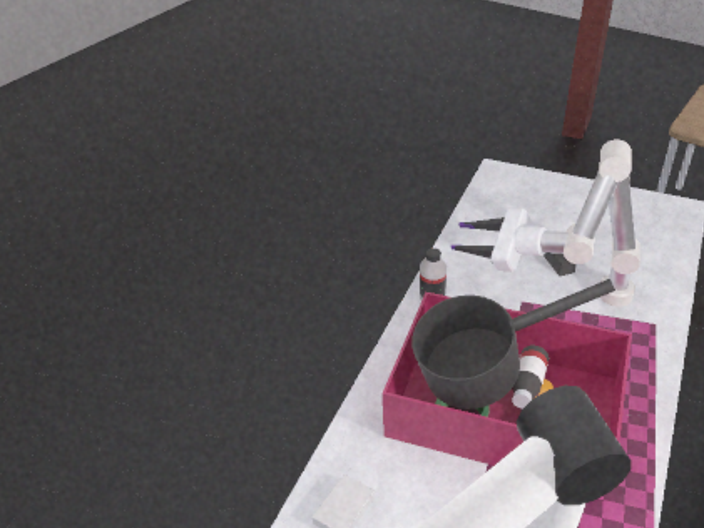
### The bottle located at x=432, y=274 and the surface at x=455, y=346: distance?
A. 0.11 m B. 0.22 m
B.

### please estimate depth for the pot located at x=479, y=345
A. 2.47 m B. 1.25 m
B.

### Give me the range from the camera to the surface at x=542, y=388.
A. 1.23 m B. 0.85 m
A.

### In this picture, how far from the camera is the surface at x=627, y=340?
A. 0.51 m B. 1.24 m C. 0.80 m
B.

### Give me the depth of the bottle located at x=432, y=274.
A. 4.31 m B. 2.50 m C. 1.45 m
C.

